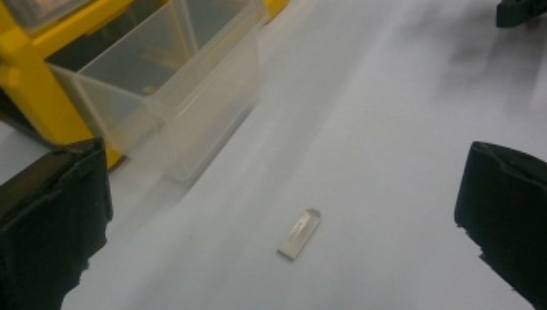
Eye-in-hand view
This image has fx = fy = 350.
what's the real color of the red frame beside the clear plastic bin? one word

Yellow

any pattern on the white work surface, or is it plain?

plain, no pattern

What's the depth to the point at [468, 242]? Tell me briefly.

Looks like 225 mm.

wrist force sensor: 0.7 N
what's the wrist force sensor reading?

The wrist force sensor reads 0.7 N.

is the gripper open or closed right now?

open, jaws wide apart

The point seen at [299, 232] is how far from the point at [512, 302]? Answer in a sentence.

My estimate is 121 mm.

If I'm looking through this camera, how far away is the point at [424, 8]? Answer in a sentence.

It's 400 mm away.

